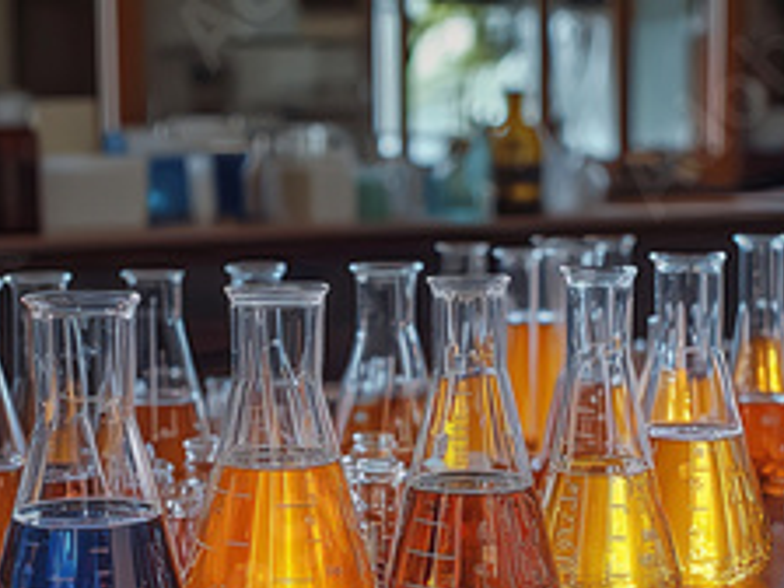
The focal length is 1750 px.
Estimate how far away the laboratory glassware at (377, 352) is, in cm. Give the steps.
Opposite edges: (417, 262), (400, 460)
Real span ≈ 16.2 cm
Apparent span = √((417 - 400)² + (460 - 262)²) = 199 px
Distance from the camera = focal length · real span / apparent span = 1750 · 16.2 / 199 = 142.5 cm
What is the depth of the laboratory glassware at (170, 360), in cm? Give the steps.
Opposite edges: (145, 269), (179, 477)
Real span ≈ 17.4 cm
Apparent span = √((179 - 145)² + (477 - 269)²) = 211 px
Distance from the camera = focal length · real span / apparent span = 1750 · 17.4 / 211 = 144.3 cm
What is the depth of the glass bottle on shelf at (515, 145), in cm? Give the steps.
Opposite edges: (516, 91), (515, 215)
Real span ≈ 25.8 cm
Apparent span = √((516 - 515)² + (215 - 91)²) = 124 px
Distance from the camera = focal length · real span / apparent span = 1750 · 25.8 / 124 = 364.1 cm
